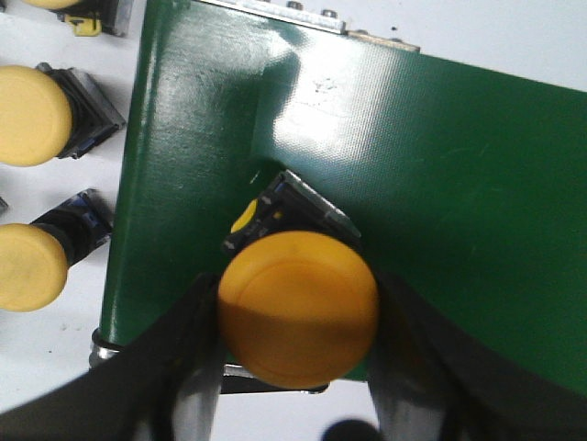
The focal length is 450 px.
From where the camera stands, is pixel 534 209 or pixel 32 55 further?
pixel 32 55

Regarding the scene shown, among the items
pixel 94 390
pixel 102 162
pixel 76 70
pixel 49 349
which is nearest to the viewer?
pixel 94 390

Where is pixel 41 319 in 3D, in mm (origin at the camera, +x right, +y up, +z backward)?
(-149, -69, -269)

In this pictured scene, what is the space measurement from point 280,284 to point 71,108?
0.140 m

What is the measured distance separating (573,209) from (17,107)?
9.17 inches

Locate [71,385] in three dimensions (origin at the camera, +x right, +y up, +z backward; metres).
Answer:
(-0.032, -0.027, -0.066)

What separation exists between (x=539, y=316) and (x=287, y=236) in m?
0.164

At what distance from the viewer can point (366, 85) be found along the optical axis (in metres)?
0.185

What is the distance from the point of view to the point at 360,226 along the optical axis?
0.197m

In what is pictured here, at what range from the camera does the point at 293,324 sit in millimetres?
101

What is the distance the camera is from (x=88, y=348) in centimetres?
27.5

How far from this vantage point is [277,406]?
0.294 m

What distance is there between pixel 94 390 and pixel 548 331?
0.214 metres

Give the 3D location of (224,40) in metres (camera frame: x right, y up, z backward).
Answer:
(-0.027, 0.062, -0.177)

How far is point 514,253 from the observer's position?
205 millimetres

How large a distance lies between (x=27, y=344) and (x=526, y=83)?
0.300 m

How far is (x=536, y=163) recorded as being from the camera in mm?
197

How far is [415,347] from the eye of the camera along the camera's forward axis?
0.078 m

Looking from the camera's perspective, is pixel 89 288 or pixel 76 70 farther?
pixel 89 288

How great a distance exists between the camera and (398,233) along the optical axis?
0.199m

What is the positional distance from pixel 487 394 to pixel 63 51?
249 millimetres

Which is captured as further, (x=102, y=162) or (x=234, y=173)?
(x=102, y=162)

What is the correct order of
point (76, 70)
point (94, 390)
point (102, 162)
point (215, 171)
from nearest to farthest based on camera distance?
point (94, 390), point (215, 171), point (76, 70), point (102, 162)
